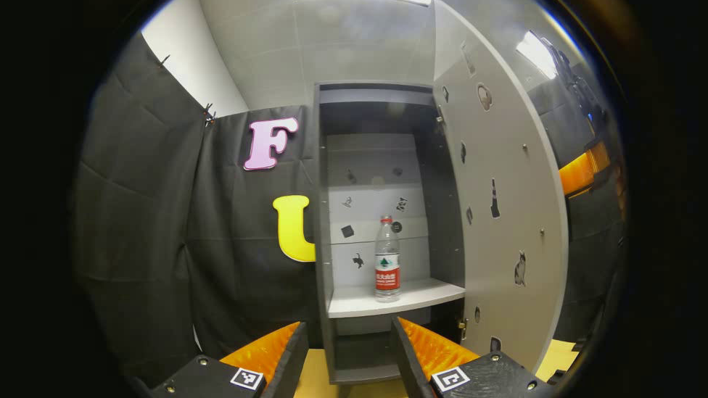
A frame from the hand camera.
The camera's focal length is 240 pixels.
the depth at the surface at 466,332 (centimetres)? 42.8
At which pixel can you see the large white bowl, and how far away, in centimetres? not in this picture
Where in the image do you see a pale shelf, and how far from the camera (in centimetres)? 394,297, 48.4 cm
Can you estimate how far the surface at 174,236 is from the surface at 518,101 (centimetres)? 133.4
